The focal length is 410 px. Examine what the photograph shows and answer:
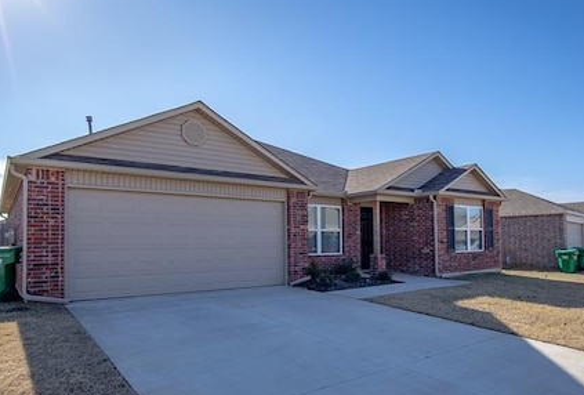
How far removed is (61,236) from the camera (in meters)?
8.18

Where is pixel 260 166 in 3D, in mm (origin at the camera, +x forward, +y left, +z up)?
(11276, 882, 848)

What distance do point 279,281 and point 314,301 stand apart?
2.47m

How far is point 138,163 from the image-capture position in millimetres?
9237

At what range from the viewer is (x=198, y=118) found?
1035 centimetres

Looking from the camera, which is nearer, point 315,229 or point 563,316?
point 563,316

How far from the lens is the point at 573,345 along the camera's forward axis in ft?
18.9

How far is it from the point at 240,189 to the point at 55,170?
4.29 metres

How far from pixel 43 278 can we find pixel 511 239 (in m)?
22.5

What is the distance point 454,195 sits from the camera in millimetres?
15051

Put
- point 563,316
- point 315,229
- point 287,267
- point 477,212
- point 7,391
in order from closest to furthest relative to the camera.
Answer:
point 7,391, point 563,316, point 287,267, point 315,229, point 477,212

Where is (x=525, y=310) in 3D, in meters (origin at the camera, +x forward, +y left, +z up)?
(8.33, -4.76, -2.31)

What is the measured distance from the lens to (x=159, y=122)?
9.72 m

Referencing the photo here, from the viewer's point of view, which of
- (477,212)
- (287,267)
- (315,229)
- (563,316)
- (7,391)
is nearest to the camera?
(7,391)

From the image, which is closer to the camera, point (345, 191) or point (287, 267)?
point (287, 267)

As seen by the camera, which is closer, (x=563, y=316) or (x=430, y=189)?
(x=563, y=316)

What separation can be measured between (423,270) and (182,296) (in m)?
8.95

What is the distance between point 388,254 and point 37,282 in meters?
11.9

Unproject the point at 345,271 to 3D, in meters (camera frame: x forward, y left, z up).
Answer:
(12.81, -1.70, -2.34)

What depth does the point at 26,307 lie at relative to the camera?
7.68 meters

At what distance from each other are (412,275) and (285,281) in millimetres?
5516

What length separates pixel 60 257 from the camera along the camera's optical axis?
816 centimetres

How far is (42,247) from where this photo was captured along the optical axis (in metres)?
7.98
